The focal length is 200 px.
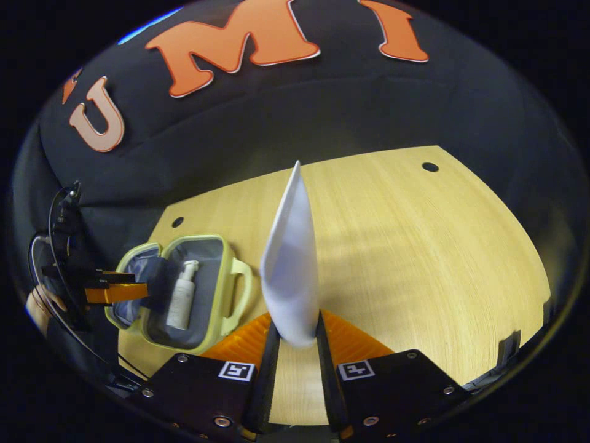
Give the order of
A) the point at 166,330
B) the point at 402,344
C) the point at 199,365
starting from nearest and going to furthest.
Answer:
the point at 199,365, the point at 402,344, the point at 166,330

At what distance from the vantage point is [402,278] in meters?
0.308

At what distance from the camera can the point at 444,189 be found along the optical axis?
419mm

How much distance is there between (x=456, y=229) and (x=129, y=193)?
1049mm

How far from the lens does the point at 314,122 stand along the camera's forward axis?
1.580 feet

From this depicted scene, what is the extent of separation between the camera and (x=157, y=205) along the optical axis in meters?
0.670

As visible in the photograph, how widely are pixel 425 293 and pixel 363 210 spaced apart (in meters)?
0.256

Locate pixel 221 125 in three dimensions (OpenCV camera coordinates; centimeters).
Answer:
(-19.8, -29.8, 44.9)

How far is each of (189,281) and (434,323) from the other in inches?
19.94

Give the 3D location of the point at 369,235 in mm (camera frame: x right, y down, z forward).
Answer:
(158, 33, 397)

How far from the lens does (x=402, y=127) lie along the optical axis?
48.9 centimetres

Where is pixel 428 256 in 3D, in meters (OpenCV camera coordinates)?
(0.264, 0.076, 0.320)

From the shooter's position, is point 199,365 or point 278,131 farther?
point 278,131

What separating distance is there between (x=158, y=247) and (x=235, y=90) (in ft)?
1.680

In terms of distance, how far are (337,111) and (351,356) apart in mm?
568

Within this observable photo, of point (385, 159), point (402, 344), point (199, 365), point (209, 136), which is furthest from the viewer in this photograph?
point (385, 159)

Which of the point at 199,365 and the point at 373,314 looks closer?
the point at 199,365

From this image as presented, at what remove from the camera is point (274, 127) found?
484 millimetres

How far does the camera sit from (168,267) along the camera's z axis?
1.349 ft

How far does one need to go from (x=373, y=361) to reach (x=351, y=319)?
25.7cm

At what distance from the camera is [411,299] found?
275mm

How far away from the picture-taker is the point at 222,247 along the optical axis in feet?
1.355

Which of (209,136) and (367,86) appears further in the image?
(209,136)
